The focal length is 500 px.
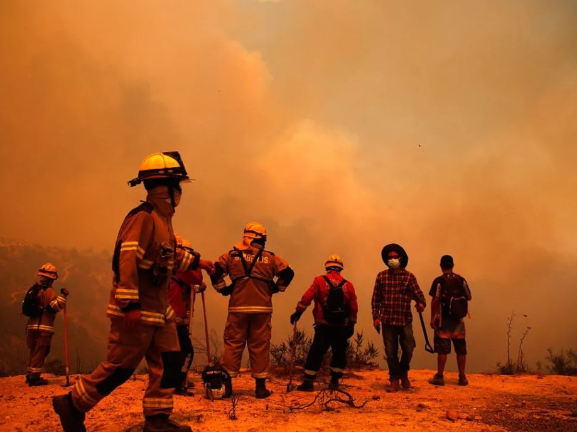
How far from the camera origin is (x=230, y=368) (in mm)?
7852

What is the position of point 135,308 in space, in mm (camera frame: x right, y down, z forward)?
(-1429, 867, 4573)

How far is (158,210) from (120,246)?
2.01 ft

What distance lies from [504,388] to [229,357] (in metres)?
5.72

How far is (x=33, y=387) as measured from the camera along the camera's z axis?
9276mm

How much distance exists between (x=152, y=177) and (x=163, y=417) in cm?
246

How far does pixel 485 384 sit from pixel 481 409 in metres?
3.48

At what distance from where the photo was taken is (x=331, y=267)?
30.3 feet

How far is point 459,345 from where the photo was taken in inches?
391

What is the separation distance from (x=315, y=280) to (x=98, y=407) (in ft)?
13.5

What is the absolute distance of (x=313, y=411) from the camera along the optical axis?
6587 mm

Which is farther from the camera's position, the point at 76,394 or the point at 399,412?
the point at 399,412

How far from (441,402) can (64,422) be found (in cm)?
576

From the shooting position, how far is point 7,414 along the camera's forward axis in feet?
20.6

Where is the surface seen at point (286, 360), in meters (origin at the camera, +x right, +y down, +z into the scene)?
(-0.05, 3.46, 11.81)

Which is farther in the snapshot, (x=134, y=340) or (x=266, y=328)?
(x=266, y=328)

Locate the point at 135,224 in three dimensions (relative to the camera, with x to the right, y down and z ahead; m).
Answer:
(-1.52, 0.09, 4.87)

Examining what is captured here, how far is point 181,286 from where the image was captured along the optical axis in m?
8.06

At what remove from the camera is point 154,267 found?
4.95 m

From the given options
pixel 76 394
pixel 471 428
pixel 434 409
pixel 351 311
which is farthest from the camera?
pixel 351 311

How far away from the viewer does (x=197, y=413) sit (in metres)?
6.36

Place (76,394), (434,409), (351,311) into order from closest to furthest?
(76,394)
(434,409)
(351,311)

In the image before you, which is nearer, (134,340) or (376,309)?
(134,340)
